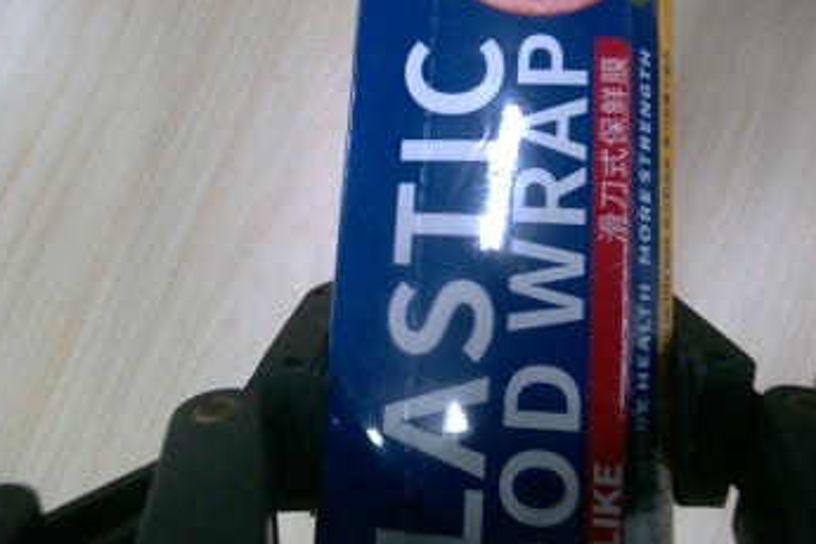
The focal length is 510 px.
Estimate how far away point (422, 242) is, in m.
0.07
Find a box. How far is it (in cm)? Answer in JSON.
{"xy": [500, 315], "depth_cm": 6.8}
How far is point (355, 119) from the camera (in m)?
0.07
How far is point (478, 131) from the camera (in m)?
0.07
